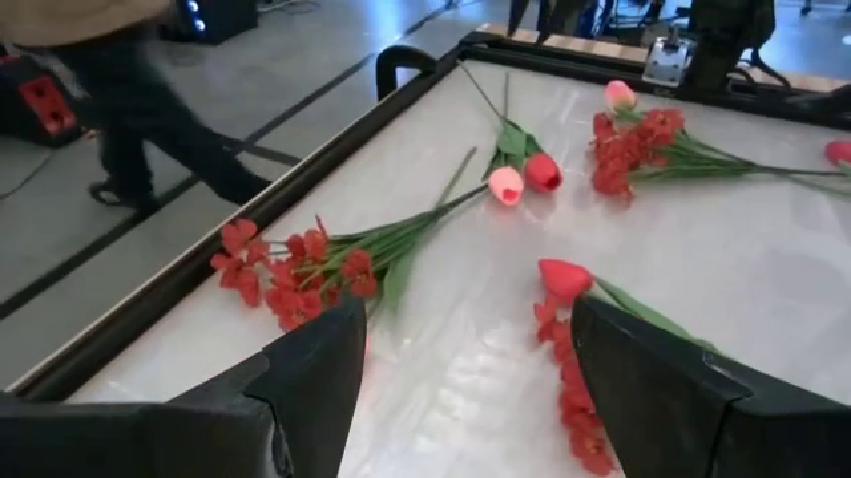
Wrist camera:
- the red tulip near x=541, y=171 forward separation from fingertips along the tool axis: 0.34 metres.
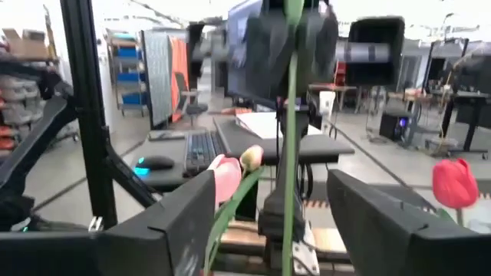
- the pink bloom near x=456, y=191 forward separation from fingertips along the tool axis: 0.10 metres.
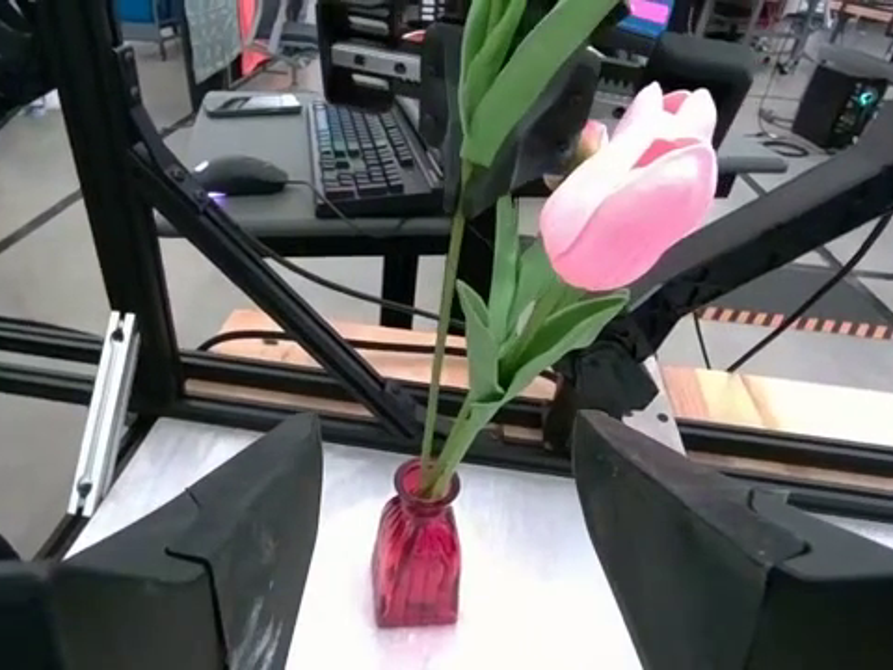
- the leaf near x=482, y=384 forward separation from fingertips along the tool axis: 0.12 metres.
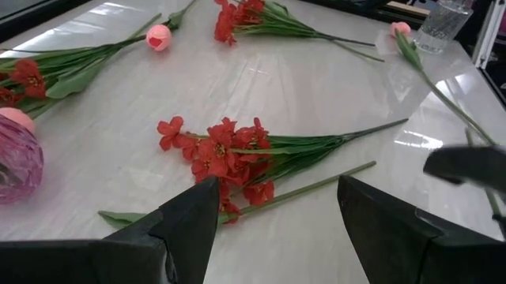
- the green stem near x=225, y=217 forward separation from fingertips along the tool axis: 0.08 metres.
